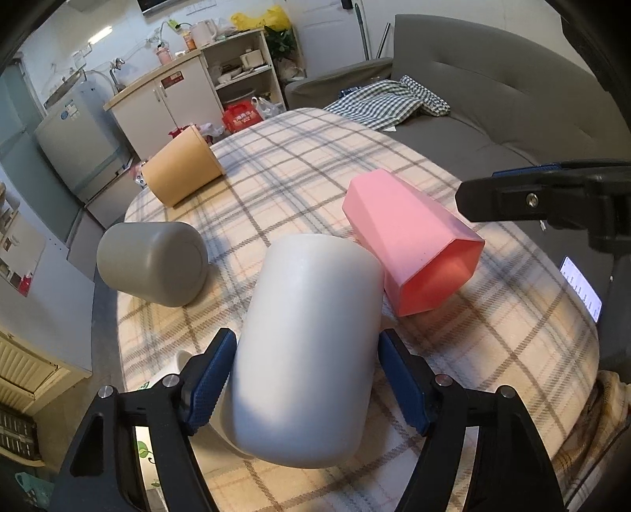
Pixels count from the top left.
* **farther item, the spot at pixel (119, 170) vs the spot at pixel (274, 453):** The spot at pixel (119, 170).
* **the spot at pixel (336, 330) vs the spot at pixel (274, 450) nearer camera:** The spot at pixel (274, 450).
* **Distance (the spot at pixel (274, 453), the spot at pixel (119, 170)):** 191.1 centimeters.
* **the spot at pixel (319, 414) observed depth:** 7.7 centimeters.
* **distance camera to the spot at pixel (415, 269):** 11.0 centimeters.
* **the spot at pixel (417, 357) depth value:** 8.6 centimeters.
